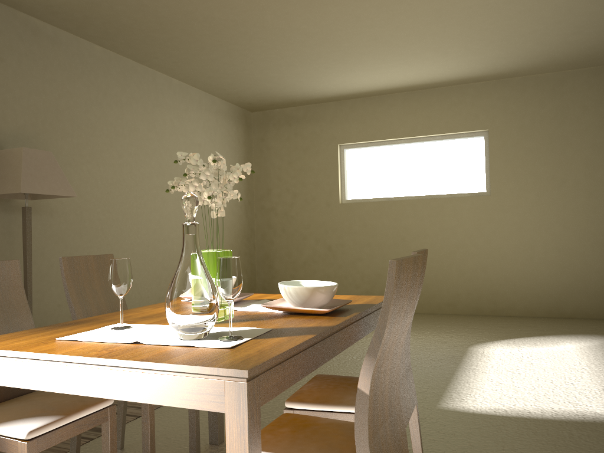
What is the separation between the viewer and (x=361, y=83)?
21.7ft

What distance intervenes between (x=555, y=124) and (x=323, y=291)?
18.3 ft

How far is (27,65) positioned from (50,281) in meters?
1.82

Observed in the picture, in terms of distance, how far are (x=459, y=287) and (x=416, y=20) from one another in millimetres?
3516

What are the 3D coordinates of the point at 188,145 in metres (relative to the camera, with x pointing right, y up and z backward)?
(-1.40, 0.99, -6.43)

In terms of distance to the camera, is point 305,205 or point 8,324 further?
point 305,205

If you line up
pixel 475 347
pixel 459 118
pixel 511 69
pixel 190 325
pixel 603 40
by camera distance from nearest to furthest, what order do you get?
pixel 190 325 → pixel 475 347 → pixel 603 40 → pixel 511 69 → pixel 459 118

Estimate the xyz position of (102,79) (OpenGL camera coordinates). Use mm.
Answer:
(-1956, 1440, -5139)

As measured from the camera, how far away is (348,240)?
24.2 ft

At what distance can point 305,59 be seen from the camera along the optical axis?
5659mm

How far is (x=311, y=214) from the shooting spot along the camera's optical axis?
761 centimetres

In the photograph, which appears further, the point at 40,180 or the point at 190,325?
the point at 40,180

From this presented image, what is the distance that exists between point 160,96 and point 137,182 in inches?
43.3

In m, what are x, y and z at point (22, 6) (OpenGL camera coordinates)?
(-2.26, 1.77, -4.22)

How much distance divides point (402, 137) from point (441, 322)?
2530 millimetres

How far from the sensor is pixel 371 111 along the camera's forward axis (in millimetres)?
7266

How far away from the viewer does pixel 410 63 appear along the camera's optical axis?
233 inches

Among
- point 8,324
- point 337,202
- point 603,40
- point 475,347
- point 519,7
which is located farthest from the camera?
point 337,202

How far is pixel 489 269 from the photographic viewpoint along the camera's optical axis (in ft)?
21.8

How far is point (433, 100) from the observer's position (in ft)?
22.8

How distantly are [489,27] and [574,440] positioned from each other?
3738 mm

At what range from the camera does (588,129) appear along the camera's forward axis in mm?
6233

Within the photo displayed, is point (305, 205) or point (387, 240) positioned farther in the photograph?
point (305, 205)
